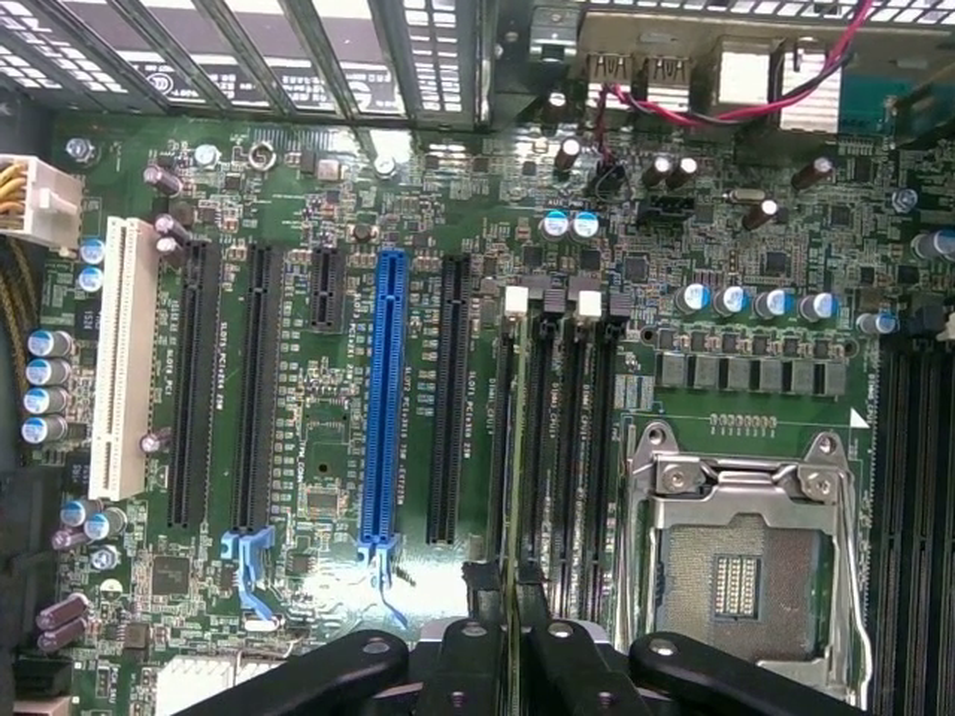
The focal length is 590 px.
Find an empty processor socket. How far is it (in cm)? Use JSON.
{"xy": [740, 561], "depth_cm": 18.6}
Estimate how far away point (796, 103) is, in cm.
16.3
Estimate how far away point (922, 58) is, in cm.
16.8
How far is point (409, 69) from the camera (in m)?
0.155
